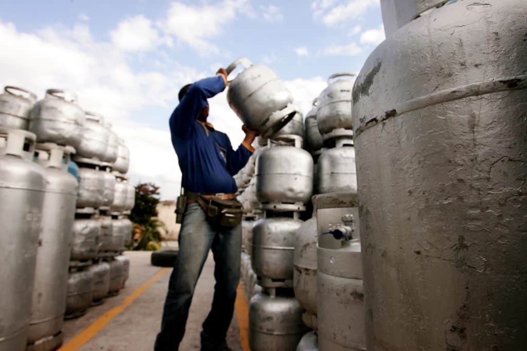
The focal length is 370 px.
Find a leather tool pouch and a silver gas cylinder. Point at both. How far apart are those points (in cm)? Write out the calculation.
Leather tool pouch: at (222, 211), depth ≈ 209.3 cm
Silver gas cylinder: at (52, 242), depth ≈ 235.7 cm
Gap in the image plane ≈ 114.7 cm
Depth gap = 235.7 − 209.3 = 26.4 cm
Total distance = √(gap in the image plane² + depth gap²) = √(114.7² + 26.4²) = 117.7 cm
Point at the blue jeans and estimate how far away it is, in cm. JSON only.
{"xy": [190, 274], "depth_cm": 199.3}
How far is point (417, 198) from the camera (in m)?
0.94
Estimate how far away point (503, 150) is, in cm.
86.9
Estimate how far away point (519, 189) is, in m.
0.86
